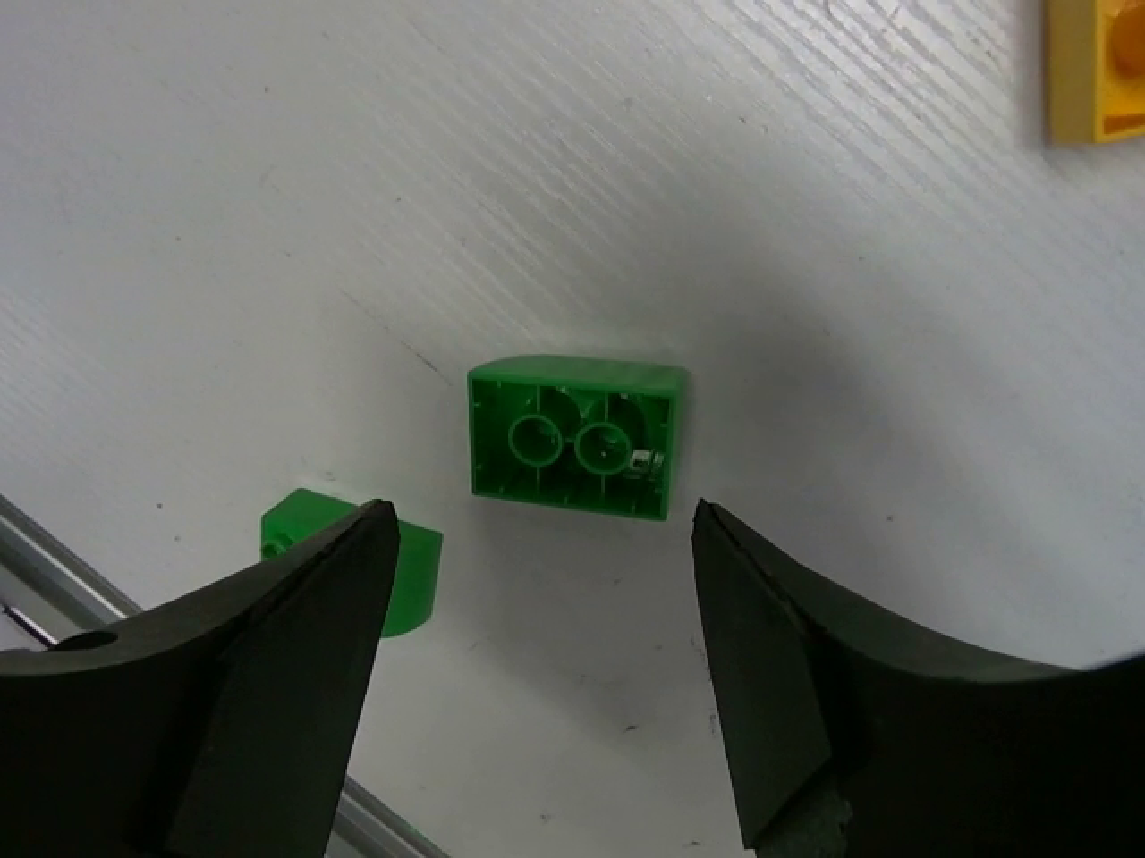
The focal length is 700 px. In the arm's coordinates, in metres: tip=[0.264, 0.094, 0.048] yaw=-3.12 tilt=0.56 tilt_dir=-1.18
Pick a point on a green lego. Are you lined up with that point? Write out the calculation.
Green lego: at (575, 433)
Spot straight below the gripper: (563, 484)
Error right in the picture ≈ 0.003 m
Error up in the picture ≈ 0.013 m
Picture right, in the arm's axes = (cos(yaw), sin(yaw)) = (cos(-3.12), sin(-3.12)) = (-1.000, -0.022)
Picture up, in the arm's axes = (-sin(yaw), cos(yaw)) = (0.022, -1.000)
Move = error right × picture right + error up × picture up = 0.003 × (-1.000, -0.022) + 0.013 × (0.022, -1.000) = (-0.003, -0.013) m
Goal = tip + move = (0.264, 0.094) + (-0.003, -0.013) = (0.261, 0.081) m
Distance to move = √((-0.003)² + (-0.013)²) = 0.013 m
Lined up (within 0.02 m)? 0.013 < 0.02, so yes
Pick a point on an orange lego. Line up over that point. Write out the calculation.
Orange lego: at (1095, 61)
Spot straight below the gripper: (563, 484)
Error right in the picture ≈ 0.091 m
Error up in the picture ≈ 0.087 m
Picture right, in the arm's axes = (cos(yaw), sin(yaw)) = (cos(-3.12), sin(-3.12)) = (-1.000, -0.022)
Picture up, in the arm's axes = (-sin(yaw), cos(yaw)) = (0.022, -1.000)
Move = error right × picture right + error up × picture up = 0.091 × (-1.000, -0.022) + 0.087 × (0.022, -1.000) = (-0.089, -0.089) m
Goal = tip + move = (0.264, 0.094) + (-0.089, -0.089) = (0.175, 0.005) m
Distance to move = √((-0.089)² + (-0.089)²) = 0.126 m
Lined up before the move (within 0.02 m)? 0.126 ≥ 0.02, so no
